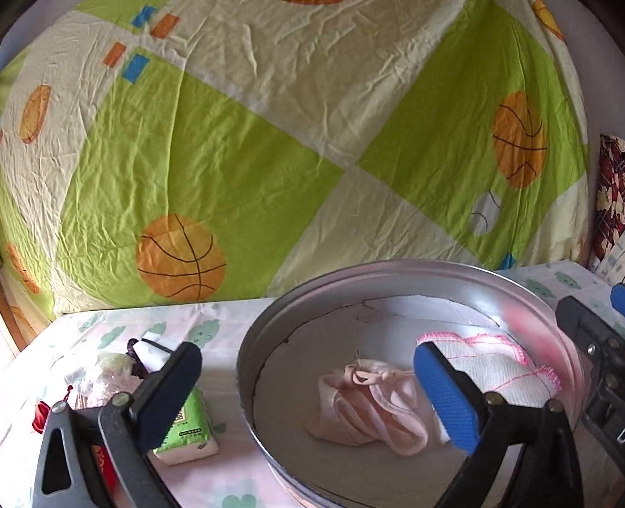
Query: Find the distance between the round silver metal tin seen at (314, 295) and the camera. I need it in mm.
Result: 277 millimetres
Query: The spot at (301, 187) or the cloud-print pale tablecloth seen at (231, 479): which one is nearer the camera?
Result: the cloud-print pale tablecloth seen at (231, 479)
Query: What distance separates the spot at (338, 344) from the camera in mm?
Result: 255 millimetres
Query: dist the cloud-print pale tablecloth seen at (231, 479) to the spot at (514, 378) in mm?
Result: 215 millimetres
Query: From where this photo was taken, how far away is the spot at (306, 268) in mm?
Result: 367 millimetres
